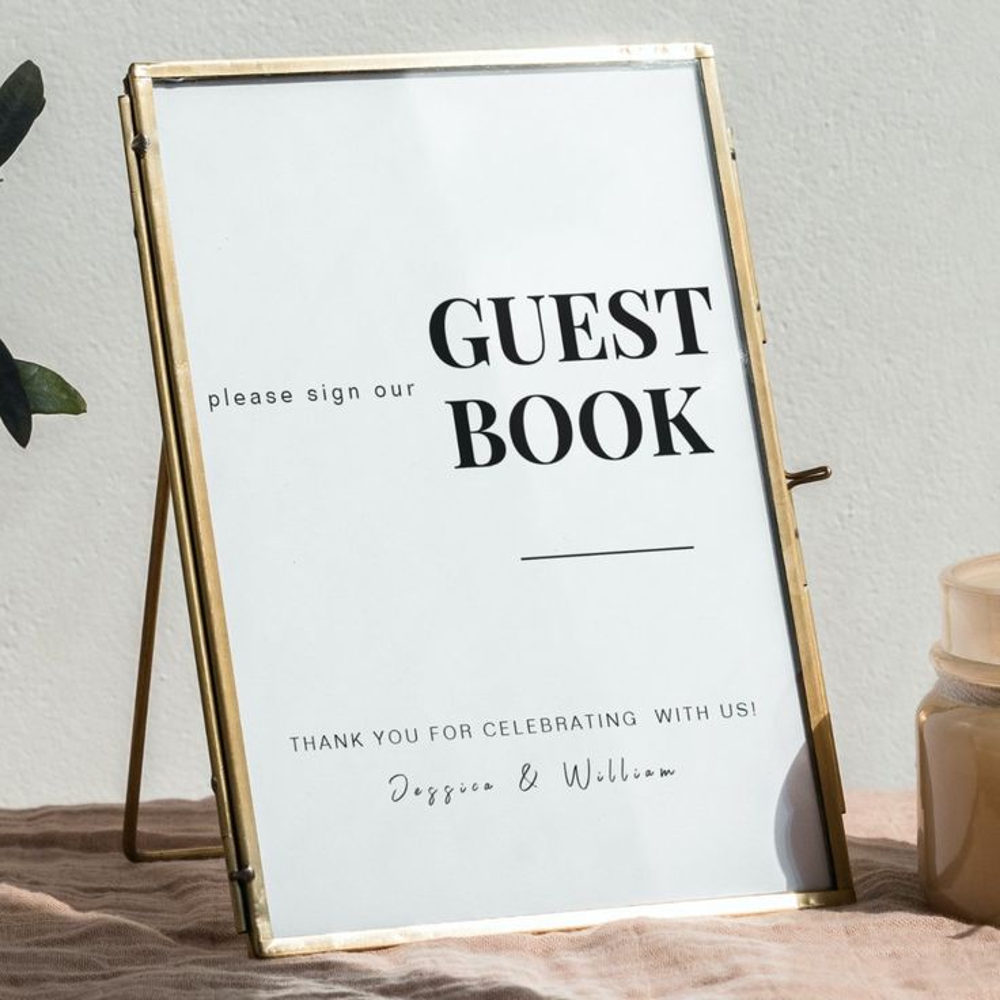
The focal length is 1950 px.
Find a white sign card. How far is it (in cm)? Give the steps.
Position in the image: (487, 497)
Edges: (391, 69), (582, 919)
Size in the image = √((582 - 391)² + (919 - 69)²) = 871 px
Physical size ≈ 17.2 cm
Depth = focal length · physical size / size in the image = 1950 · 17.2 / 871 = 38.5 cm
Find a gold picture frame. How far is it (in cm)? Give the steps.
Position in the image: (201, 527)
Edges: (296, 59), (514, 928)
Size in the image = √((514 - 296)² + (928 - 59)²) = 896 px
Physical size ≈ 17.3 cm
Depth = focal length · physical size / size in the image = 1950 · 17.3 / 896 = 37.7 cm
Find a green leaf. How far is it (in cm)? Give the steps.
Position in the image: (49, 390)
Edges: (15, 363), (84, 412)
Size in the image = √((84 - 15)² + (412 - 363)²) = 85 px
Physical size ≈ 1.9 cm
Depth = focal length · physical size / size in the image = 1950 · 1.9 / 85 = 43.6 cm
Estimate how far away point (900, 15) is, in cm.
51.3
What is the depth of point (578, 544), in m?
0.390
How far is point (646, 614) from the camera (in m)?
0.390
